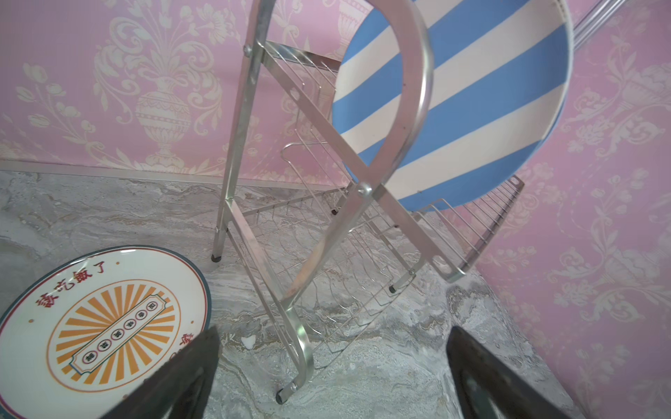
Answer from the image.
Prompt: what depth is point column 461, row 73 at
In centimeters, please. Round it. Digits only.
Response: 20

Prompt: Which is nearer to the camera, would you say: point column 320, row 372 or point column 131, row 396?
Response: point column 131, row 396

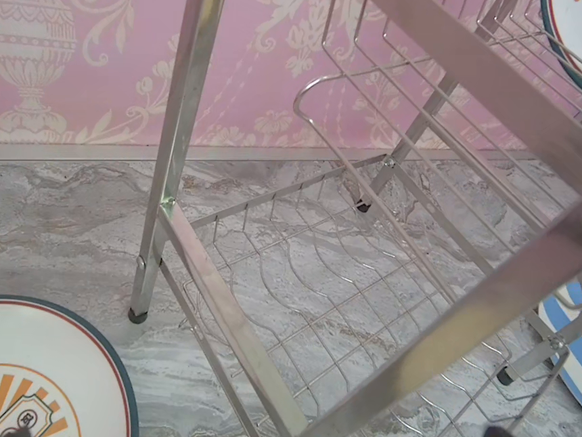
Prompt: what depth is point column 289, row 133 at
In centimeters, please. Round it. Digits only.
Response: 61

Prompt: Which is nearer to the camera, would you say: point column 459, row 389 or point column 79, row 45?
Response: point column 79, row 45

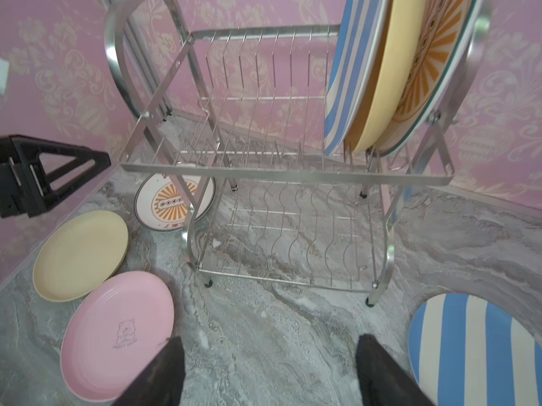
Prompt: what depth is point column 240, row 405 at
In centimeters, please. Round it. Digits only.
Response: 40

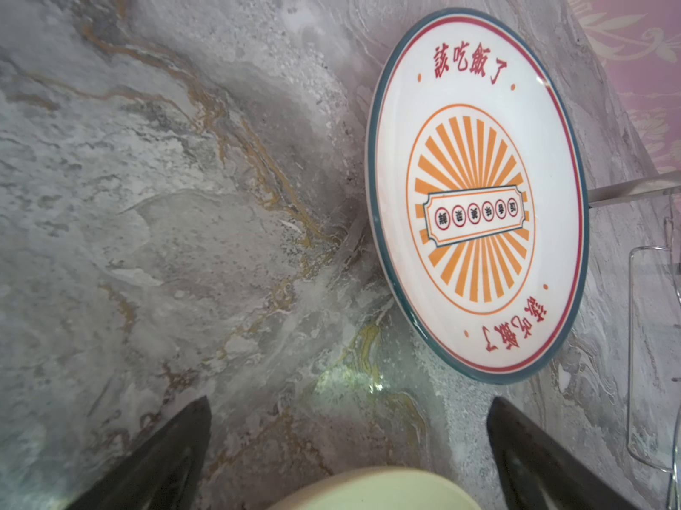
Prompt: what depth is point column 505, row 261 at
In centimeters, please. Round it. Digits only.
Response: 19

